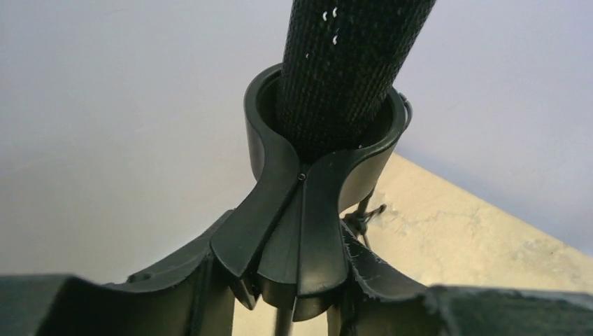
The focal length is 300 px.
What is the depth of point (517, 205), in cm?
62.4
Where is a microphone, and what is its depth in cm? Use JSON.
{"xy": [351, 38], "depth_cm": 8.2}
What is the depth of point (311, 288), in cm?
7.8
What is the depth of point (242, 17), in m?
0.347
